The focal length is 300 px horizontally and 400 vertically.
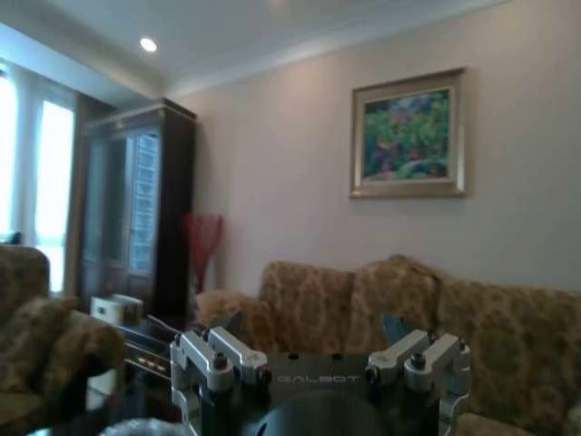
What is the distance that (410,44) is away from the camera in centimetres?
218.3

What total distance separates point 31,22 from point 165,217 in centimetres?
171.2

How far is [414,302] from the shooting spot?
1.77 m

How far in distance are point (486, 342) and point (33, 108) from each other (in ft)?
16.03

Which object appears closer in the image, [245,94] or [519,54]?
[519,54]

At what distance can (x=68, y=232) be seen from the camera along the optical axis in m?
3.78

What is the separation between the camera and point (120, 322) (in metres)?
2.45

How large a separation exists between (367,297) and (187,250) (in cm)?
207.8

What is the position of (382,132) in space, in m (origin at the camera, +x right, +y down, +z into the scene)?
(0.679, -0.510, 2.215)

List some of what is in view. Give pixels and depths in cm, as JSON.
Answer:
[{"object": "dark cabinet", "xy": [135, 219], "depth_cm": 311.2}, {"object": "framed painting", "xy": [409, 133], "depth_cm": 211.9}]

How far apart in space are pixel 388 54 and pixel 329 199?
0.95 meters

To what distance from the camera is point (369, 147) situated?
2.26 metres

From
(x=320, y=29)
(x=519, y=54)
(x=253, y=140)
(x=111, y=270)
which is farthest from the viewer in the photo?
(x=111, y=270)

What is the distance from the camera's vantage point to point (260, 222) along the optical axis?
2.76 metres

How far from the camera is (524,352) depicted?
4.718ft

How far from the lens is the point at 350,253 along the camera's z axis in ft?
7.52

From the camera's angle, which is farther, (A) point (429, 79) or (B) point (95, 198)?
(B) point (95, 198)

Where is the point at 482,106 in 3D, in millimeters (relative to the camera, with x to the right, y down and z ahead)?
(1249, -570, 1919)
